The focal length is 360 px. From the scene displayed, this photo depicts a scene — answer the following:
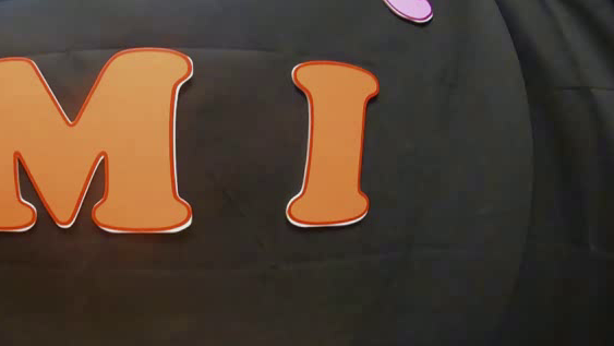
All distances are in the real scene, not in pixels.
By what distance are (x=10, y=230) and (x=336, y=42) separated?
65.8 cm

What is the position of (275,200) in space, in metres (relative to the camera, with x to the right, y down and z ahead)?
(-0.050, 0.048, 0.551)

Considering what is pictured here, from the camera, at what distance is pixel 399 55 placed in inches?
25.32

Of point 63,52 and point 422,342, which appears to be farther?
point 422,342

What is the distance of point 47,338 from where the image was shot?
1.410 ft

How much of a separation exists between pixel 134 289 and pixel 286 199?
11.77 inches

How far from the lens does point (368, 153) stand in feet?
2.017

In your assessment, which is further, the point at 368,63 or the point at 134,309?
the point at 368,63

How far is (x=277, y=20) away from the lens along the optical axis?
1.772 ft

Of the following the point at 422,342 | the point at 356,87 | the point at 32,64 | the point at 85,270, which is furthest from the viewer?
the point at 422,342

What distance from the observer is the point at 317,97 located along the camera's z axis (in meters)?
0.564

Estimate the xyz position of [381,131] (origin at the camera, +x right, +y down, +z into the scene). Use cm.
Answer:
(14.0, -8.4, 62.7)

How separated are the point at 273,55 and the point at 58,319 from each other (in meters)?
0.628

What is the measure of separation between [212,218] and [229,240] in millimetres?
51

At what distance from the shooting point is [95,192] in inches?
17.30

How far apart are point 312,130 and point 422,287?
47.5 centimetres

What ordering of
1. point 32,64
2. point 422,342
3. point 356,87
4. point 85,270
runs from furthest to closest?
1. point 422,342
2. point 356,87
3. point 85,270
4. point 32,64

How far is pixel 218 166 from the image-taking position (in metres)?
0.508

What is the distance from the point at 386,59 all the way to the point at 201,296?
58.7 centimetres

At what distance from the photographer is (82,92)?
0.415 metres

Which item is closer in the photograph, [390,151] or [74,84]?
[74,84]

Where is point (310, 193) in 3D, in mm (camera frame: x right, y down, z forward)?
(6, 37, 570)

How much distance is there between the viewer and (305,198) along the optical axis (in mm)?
568
